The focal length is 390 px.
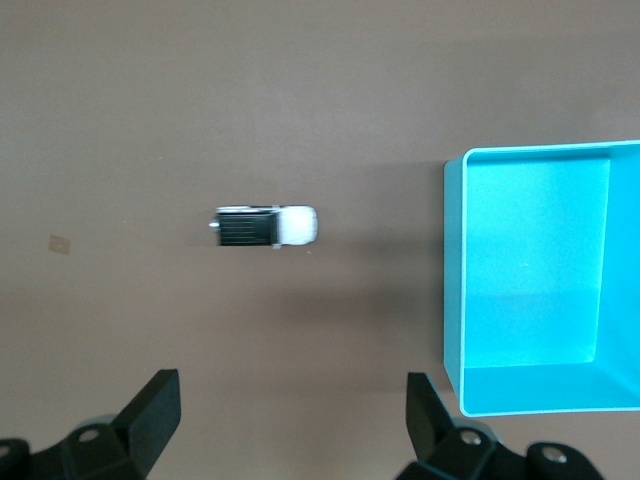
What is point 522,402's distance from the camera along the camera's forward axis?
47.6 cm

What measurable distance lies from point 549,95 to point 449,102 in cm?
13.2

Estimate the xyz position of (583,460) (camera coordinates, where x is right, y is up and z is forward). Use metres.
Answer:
(0.065, -0.054, 0.095)

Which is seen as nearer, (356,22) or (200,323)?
(356,22)

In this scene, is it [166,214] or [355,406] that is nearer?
[166,214]

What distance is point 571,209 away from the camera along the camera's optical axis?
525mm

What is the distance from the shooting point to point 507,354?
56.0cm

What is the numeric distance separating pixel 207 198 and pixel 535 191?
44.7 cm

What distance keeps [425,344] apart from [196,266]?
1.143ft

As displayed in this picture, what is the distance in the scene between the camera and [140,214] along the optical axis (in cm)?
53.8

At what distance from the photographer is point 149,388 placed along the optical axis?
132mm

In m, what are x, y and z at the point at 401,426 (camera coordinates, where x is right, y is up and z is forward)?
(0.120, -0.282, 0.586)

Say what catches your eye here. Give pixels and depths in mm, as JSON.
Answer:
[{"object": "bin", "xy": [453, 270], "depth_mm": 488}]

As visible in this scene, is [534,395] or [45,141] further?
[45,141]

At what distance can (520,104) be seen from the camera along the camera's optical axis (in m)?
0.51

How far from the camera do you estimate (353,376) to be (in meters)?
0.57

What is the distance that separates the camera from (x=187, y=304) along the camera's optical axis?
1.832ft

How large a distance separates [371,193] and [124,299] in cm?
38.6
